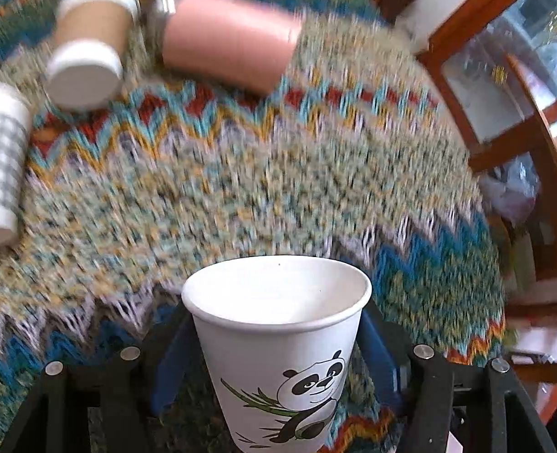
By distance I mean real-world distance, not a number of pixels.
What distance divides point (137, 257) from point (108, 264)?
0.019 metres

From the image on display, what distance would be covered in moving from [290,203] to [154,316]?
117 millimetres

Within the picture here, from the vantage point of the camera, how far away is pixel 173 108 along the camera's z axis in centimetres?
17.8

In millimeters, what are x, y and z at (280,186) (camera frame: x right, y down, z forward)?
(1, -28, 193)

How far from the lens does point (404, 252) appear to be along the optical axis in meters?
0.217

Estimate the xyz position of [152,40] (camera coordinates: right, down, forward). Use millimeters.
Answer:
(-88, -129, 149)

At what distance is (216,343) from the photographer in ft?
0.265

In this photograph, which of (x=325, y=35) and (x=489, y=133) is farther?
(x=489, y=133)

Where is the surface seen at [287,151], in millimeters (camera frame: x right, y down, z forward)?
(7, -55, 202)

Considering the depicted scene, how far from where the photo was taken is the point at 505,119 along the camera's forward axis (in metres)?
1.227

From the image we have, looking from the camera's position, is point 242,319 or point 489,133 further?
point 489,133

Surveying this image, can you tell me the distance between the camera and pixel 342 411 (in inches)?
6.72

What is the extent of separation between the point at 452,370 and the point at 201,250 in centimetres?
14.6

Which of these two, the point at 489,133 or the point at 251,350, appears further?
the point at 489,133

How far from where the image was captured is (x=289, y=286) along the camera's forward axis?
0.112 metres

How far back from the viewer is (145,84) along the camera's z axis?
17.3cm

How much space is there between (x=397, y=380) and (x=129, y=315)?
0.146 m

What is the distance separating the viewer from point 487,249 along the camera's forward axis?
0.259 m

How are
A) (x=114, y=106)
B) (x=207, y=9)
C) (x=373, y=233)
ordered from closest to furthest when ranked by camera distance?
1. (x=207, y=9)
2. (x=114, y=106)
3. (x=373, y=233)

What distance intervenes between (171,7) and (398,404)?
0.235 m

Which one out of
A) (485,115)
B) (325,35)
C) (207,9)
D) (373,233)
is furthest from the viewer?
(485,115)

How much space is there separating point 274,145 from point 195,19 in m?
0.109

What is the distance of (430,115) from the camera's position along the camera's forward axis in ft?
0.910
